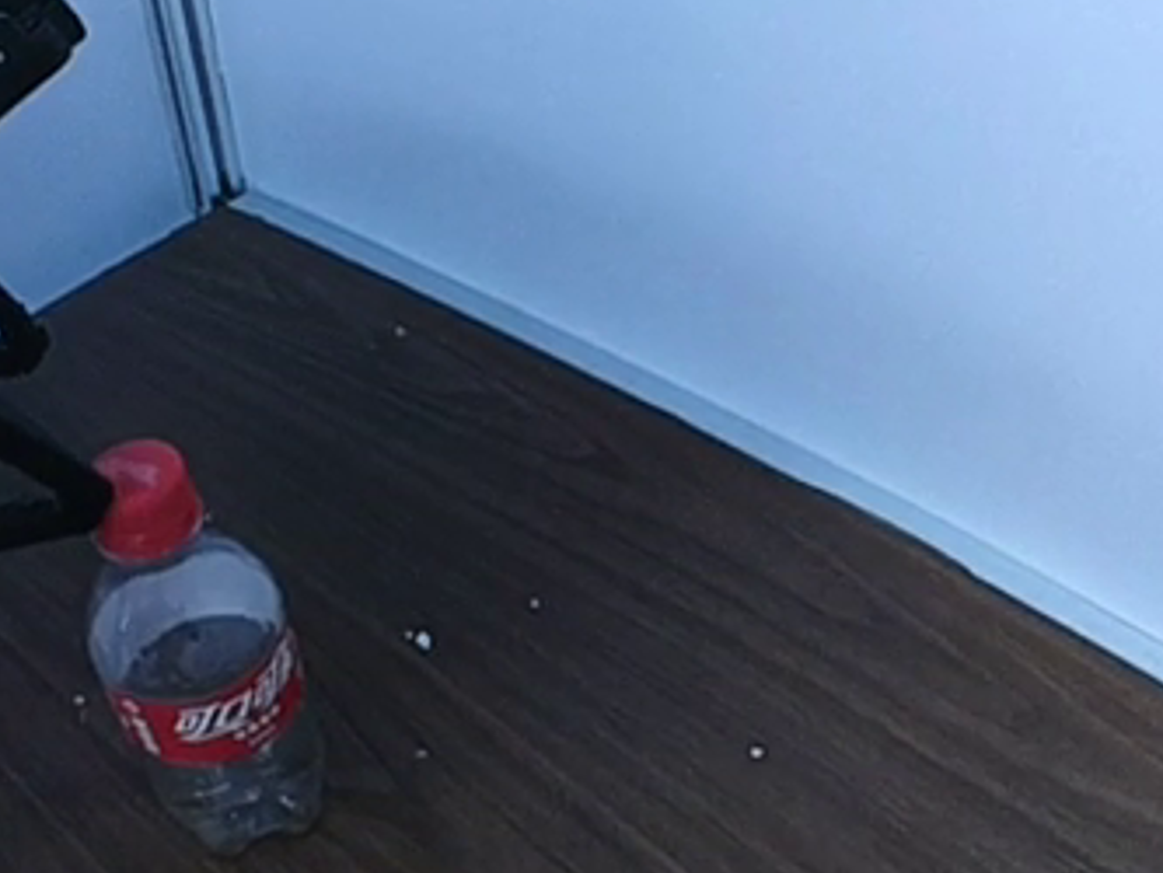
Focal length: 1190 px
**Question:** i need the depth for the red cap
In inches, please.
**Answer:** 12.0 inches.

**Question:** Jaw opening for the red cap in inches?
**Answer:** 0.9 inches.

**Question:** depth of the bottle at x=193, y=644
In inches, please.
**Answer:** 13.1 inches.

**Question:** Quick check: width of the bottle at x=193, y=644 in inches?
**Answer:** 2.3 inches.

